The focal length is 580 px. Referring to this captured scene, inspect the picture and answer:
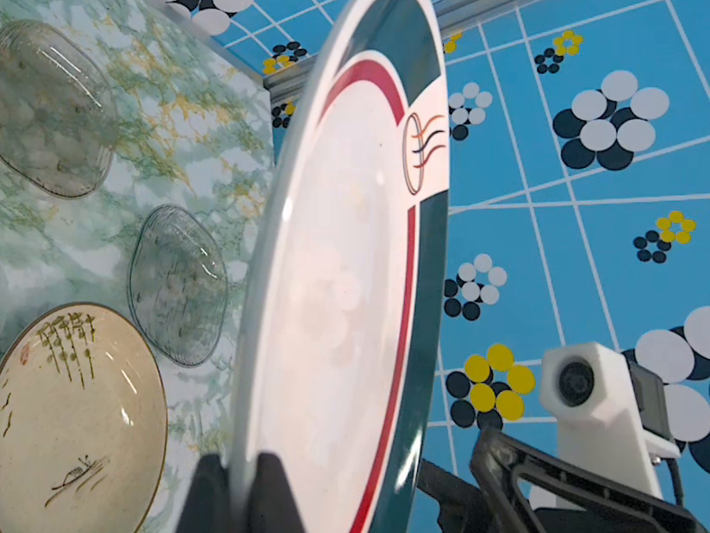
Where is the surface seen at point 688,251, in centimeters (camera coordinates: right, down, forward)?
(32.3, -2.3, 67.7)

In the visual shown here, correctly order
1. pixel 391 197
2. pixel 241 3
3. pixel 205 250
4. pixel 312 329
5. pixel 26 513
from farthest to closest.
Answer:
pixel 241 3
pixel 205 250
pixel 26 513
pixel 391 197
pixel 312 329

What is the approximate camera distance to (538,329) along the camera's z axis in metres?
0.728

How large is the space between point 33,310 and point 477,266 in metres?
0.518

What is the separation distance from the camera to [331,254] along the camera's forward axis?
0.170 m

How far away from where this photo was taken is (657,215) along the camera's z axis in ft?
2.271

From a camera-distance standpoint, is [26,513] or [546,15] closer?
[26,513]

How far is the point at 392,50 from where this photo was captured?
16.5cm

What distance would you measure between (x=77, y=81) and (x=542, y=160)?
0.541 meters

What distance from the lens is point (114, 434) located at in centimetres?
50.3

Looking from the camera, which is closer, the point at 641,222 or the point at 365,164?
the point at 365,164

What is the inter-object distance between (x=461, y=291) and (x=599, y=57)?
304 mm

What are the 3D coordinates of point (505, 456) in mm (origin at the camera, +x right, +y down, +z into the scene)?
(47, 57, 226)

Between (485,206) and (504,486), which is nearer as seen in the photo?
(504,486)

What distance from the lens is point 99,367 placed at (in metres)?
0.492

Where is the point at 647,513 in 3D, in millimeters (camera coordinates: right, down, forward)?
(91, 73, 233)

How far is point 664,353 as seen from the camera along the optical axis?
0.675 m

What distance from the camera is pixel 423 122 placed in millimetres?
205

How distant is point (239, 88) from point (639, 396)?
64.5cm

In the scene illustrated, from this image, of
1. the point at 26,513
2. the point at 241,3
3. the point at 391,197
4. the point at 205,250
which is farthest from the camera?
the point at 241,3

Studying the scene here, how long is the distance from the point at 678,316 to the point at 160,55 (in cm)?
60.9

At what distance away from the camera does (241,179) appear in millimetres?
773

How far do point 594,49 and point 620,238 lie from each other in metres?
0.212
